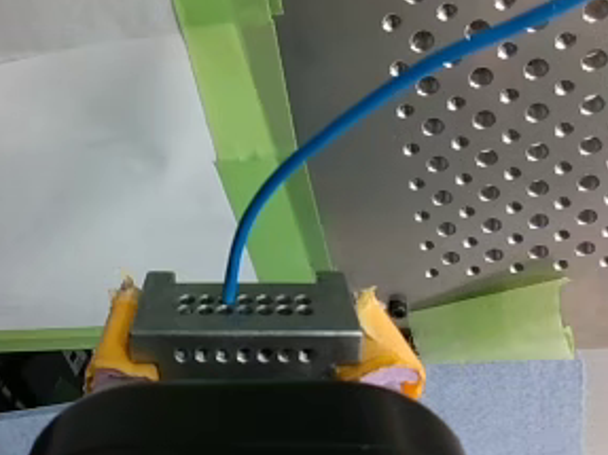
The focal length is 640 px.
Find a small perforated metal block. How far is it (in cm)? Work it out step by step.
Location: (289, 333)
Opposite edges: (134, 325), (359, 325)
Size in pixels = 359 − 134 = 225 px
Real size ≈ 4.0 cm
Distance = focal length × real size / size in pixels = 640 × 4.0 / 225 = 11.4 cm
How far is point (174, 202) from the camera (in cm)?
33.4
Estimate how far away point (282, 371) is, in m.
0.114
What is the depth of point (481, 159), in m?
0.282
